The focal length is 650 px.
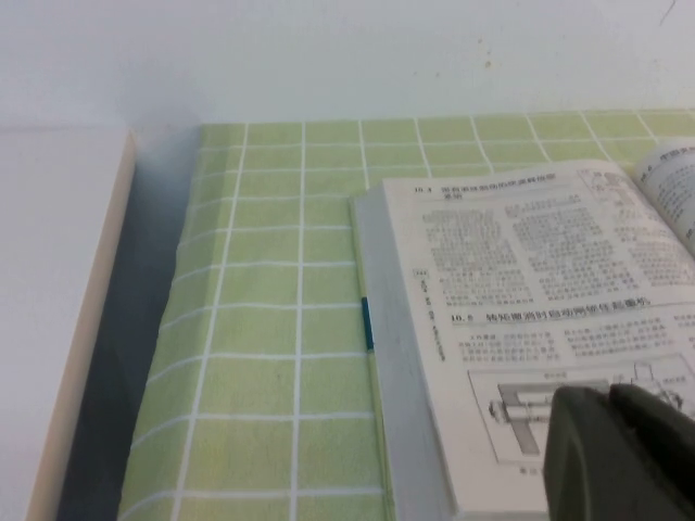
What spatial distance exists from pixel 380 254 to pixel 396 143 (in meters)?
0.206

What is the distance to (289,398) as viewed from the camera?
1.057 feet

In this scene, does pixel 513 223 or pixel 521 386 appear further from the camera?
pixel 513 223

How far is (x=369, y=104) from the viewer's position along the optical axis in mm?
613

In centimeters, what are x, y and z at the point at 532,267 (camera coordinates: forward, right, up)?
(37.6, 10.9, 0.1)

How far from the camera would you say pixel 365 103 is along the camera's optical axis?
2.009 feet

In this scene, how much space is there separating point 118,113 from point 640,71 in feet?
1.582

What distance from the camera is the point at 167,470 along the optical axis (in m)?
0.290

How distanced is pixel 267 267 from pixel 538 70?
34.8 cm

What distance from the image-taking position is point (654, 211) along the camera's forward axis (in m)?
0.444

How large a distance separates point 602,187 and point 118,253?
1.568 feet

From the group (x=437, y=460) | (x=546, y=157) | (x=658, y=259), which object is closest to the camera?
(x=437, y=460)

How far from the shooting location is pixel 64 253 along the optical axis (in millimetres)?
454

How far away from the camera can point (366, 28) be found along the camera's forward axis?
22.34 inches

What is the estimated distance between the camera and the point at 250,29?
0.561 m

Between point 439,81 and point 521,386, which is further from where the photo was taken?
point 439,81

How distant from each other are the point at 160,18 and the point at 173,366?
33.5cm

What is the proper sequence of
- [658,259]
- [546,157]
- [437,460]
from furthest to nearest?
[546,157], [658,259], [437,460]

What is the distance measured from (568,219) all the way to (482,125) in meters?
0.215

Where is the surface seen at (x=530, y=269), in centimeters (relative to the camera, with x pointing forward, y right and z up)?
(37.4, 10.7, 0.0)

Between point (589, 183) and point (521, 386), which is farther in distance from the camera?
point (589, 183)

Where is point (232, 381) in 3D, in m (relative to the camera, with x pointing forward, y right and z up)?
(0.331, -0.055, -0.057)

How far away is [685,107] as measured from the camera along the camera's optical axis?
64.0cm
